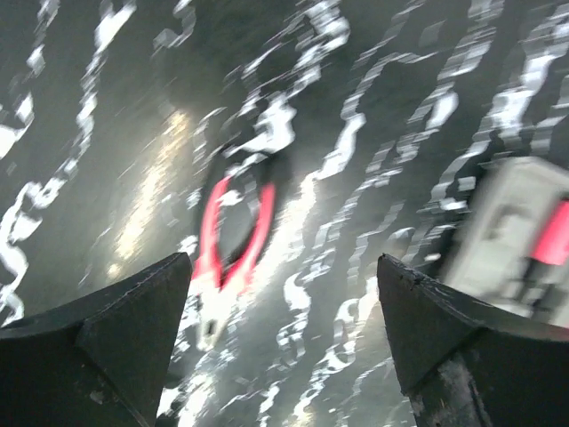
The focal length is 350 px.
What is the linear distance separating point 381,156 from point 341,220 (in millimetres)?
59

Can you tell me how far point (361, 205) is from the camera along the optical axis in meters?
0.28

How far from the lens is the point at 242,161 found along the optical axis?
25.8cm

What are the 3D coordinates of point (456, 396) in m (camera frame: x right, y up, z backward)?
(0.040, -0.042, -0.079)

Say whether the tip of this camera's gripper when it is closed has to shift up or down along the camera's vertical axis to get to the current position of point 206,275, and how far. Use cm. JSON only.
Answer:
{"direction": "down", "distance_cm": 2.4}

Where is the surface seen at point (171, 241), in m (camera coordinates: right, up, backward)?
(-0.089, -0.019, -0.268)

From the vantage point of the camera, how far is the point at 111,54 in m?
0.23

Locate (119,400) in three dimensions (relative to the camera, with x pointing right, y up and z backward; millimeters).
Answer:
(-42, -47, -88)

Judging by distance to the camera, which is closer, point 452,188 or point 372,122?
point 372,122

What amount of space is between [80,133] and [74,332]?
0.703 ft

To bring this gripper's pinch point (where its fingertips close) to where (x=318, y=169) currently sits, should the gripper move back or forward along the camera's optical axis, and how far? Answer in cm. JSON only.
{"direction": "forward", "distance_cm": 11.7}

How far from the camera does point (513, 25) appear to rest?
253 mm

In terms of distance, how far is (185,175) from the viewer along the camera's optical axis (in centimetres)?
25.6

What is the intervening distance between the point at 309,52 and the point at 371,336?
243mm

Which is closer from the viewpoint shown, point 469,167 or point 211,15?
point 211,15

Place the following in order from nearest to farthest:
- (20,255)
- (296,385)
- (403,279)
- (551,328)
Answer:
(551,328) → (403,279) → (20,255) → (296,385)

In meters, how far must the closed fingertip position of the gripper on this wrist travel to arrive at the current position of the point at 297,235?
0.13

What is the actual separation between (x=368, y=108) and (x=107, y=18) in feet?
0.61

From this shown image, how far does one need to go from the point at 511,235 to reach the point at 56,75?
0.36m

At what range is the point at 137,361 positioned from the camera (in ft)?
0.32

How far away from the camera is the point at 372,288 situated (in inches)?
11.80

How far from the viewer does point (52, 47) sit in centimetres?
22.4

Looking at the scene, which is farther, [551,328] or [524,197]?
[524,197]

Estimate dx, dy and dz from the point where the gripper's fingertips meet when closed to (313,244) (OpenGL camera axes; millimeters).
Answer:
(24, -3, -133)

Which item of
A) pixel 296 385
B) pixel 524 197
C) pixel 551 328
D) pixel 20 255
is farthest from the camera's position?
pixel 296 385

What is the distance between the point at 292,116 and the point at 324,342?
0.645ft

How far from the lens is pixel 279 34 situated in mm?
237
